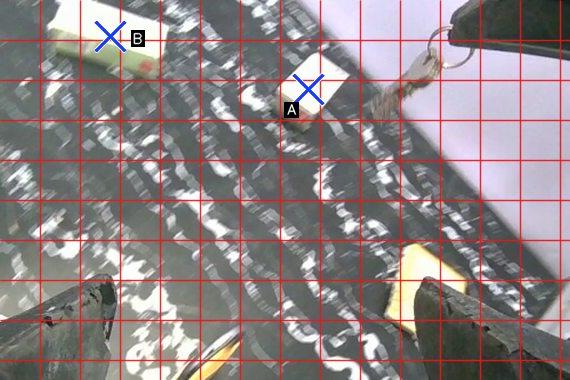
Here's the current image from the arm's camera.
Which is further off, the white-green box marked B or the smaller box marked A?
smaller box
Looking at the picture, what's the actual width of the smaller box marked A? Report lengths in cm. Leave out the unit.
5.8
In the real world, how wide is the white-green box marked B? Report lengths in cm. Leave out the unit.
6.6
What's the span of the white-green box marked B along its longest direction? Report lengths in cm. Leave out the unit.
11.7
